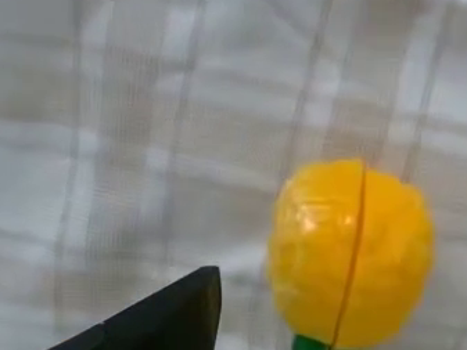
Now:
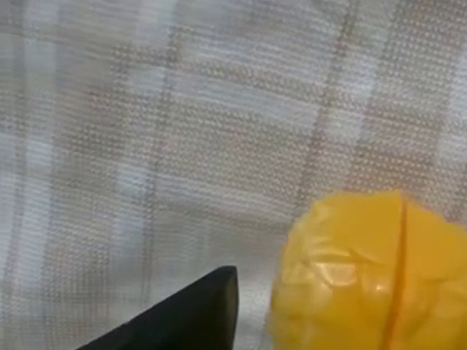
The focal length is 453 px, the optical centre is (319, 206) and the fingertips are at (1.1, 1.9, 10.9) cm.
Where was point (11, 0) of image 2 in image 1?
[73, 26]
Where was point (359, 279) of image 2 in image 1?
[334, 215]
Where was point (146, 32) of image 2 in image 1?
[170, 48]
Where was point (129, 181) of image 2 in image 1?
[155, 161]
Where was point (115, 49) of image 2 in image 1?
[147, 61]
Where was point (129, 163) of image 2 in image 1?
[155, 147]
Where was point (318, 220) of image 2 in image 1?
[301, 179]
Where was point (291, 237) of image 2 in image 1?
[282, 193]
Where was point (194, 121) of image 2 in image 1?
[204, 114]
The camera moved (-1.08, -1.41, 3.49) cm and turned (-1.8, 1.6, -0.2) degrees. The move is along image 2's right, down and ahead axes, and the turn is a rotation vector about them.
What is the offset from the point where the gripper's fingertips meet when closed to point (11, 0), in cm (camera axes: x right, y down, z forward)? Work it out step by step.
Match in image 1: (73, 26)
Lens distortion: small
Corrected for the turn = (73, 26) rotated by (1.8, -1.6, 0.2) degrees = (54, 5)
Shift in x = 54 - 11 = 43 px
Pixels from centre = 54 - 319 = -265 px
Depth = (focal length * move right - pixels from centre * move ahead) / shift = (453 * (-1.08) - (-265) * 3.49) / 43 = (-489.24 - (-924.85)) / 43 = 435.61 / 43 = 10.1 cm
Right of the camera ≈ -7.0 cm
Down from the camera ≈ -4.7 cm
From the fingertips = (right, down, depth) - fingertips = (-7.0, -4.7, 10.1) - (1.1, 1.9, 10.9) = (-8.1, -6.6, -0.8) cm
Between the fingers? no
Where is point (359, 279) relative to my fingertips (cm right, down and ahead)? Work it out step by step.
Match in image 1: (334, 215)
Lens distortion: small
Corrected for the turn = (334, 215) rotated by (1.8, -1.6, 0.2) degrees = (321, 201)
Shift in y = 201 - 279 = -78 px
Pixels from centre = 201 - 206 = -5 px
Depth = (focal length * move down - pixels from centre * move ahead) / shift = (453 * (-1.41) - (-5) * 3.49) / (-78) = (-638.73 - (-17.45)) / (-78) = -621.28 / (-78) = 8.0 cm
Right of the camera = (x - centre x) * depth / focal length = (359 - 319) * 8.0 / 453 = 0.7 cm
Down from the camera = (y - centre y) * depth / focal length = (279 - 206) * 8.0 / 453 = 1.3 cm
From the fingertips = (right, down, depth) - fingertips = (0.7, 1.3, 8.0) - (1.1, 1.9, 10.9) = (-0.4, -0.6, -2.9) cm
Between the fingers? maybe
